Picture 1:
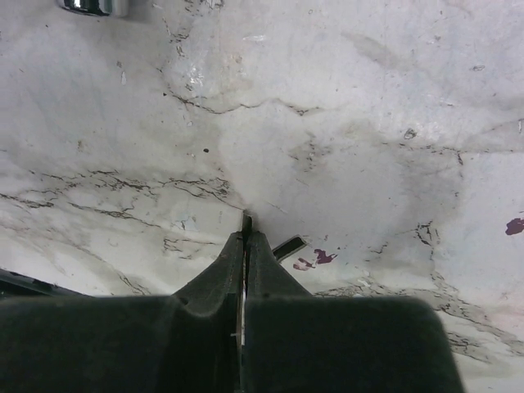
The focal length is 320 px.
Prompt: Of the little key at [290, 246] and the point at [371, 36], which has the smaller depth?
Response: the point at [371, 36]

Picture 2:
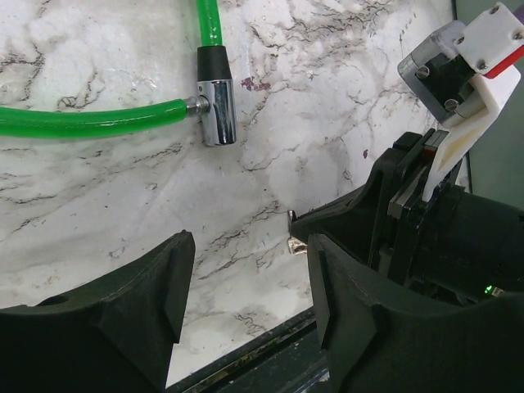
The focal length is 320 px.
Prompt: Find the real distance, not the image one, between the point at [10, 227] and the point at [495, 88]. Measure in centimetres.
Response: approximately 23.5 centimeters

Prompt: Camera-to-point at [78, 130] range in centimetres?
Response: approximately 15.0 centimeters

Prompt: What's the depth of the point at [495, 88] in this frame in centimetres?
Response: approximately 13.3 centimeters

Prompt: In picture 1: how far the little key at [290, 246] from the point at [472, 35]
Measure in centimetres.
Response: approximately 10.4 centimeters

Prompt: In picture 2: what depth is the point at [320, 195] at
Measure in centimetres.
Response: approximately 29.3 centimeters

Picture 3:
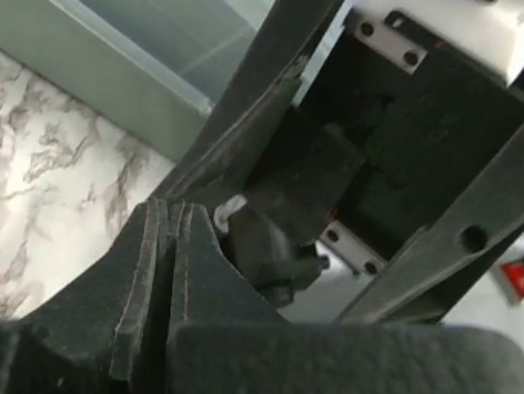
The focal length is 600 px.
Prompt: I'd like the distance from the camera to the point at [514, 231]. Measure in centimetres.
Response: approximately 19.9 centimeters

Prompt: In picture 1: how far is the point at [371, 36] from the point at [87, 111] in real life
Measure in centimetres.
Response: approximately 11.1 centimeters

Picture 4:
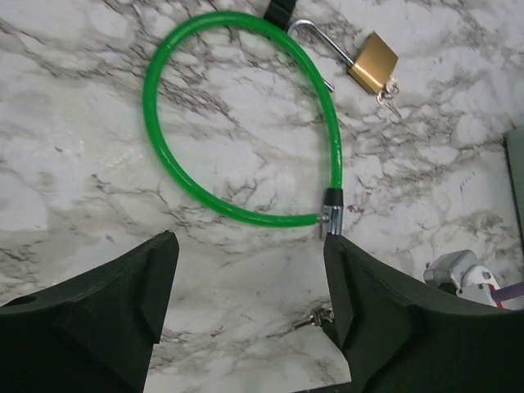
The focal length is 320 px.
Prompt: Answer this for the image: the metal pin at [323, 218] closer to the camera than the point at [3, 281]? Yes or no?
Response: no

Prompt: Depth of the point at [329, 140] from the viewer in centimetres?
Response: approximately 36.0 centimeters

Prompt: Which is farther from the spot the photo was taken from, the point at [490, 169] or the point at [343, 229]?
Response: the point at [490, 169]

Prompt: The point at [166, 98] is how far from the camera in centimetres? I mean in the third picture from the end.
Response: approximately 19.4 centimeters

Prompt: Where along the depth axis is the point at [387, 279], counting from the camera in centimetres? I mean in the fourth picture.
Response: approximately 9.0 centimeters

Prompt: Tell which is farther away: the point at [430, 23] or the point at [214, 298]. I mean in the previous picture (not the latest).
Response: the point at [430, 23]

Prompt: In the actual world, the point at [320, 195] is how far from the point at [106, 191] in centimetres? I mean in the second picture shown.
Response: approximately 17.9 centimeters

